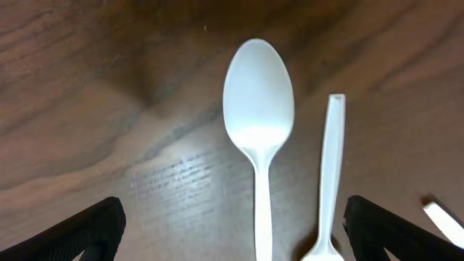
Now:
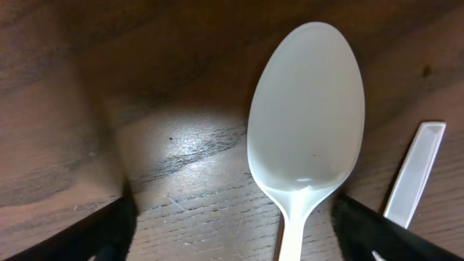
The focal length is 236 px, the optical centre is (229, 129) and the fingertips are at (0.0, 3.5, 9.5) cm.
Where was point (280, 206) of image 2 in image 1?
[250, 157]
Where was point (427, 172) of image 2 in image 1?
[342, 130]
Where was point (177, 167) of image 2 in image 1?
[181, 136]
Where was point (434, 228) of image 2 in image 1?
[360, 172]
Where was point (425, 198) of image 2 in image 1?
[347, 149]
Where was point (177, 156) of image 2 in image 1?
[180, 128]
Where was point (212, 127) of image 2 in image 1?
[200, 106]
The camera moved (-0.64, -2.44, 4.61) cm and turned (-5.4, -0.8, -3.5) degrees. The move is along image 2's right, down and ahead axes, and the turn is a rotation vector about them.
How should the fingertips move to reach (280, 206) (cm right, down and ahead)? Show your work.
In image 1: (250, 157)
Lens distortion: small
Corrected for the turn = (250, 157) rotated by (5.4, 0.8, 3.5) degrees = (252, 136)
Parallax in y = 136 - 206 = -70 px
Pixels from centre = 136 - 129 = 7 px
Depth = (focal length * move down - pixels from centre * move ahead) / parallax = (236 * (-2.44) - 7 * 4.61) / (-70) = (-575.84 - 32.27) / (-70) = -608.11 / (-70) = 8.7 cm
Right of the camera = (x - centre x) * depth / focal length = (280 - 229) * 8.7 / 236 = 1.9 cm
Down from the camera = (y - centre y) * depth / focal length = (206 - 129) * 8.7 / 236 = 2.8 cm
Offset = (right, down, depth) - fingertips = (1.9, 2.8, 8.7) - (0.0, 3.5, 9.5) = (1.9, -0.7, -0.8) cm
Between the fingers? yes
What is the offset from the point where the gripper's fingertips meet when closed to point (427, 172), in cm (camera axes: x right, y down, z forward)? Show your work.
In image 1: (342, 130)
Lens distortion: small
Corrected for the turn = (342, 130) rotated by (5.4, 0.8, 3.5) degrees = (347, 115)
Parallax in x = 347 - 427 = -80 px
Pixels from centre = 347 - 229 = 118 px
Depth = (focal length * move right - pixels from centre * move ahead) / parallax = (236 * (-0.64) - 118 * 4.61) / (-80) = (-151.04 - 543.98) / (-80) = -695.02 / (-80) = 8.7 cm
Right of the camera = (x - centre x) * depth / focal length = (427 - 229) * 8.7 / 236 = 7.3 cm
Down from the camera = (y - centre y) * depth / focal length = (172 - 129) * 8.7 / 236 = 1.6 cm
Offset = (right, down, depth) - fingertips = (7.3, 1.6, 8.7) - (0.0, 3.5, 9.5) = (7.3, -1.9, -0.8) cm
Between the fingers? no
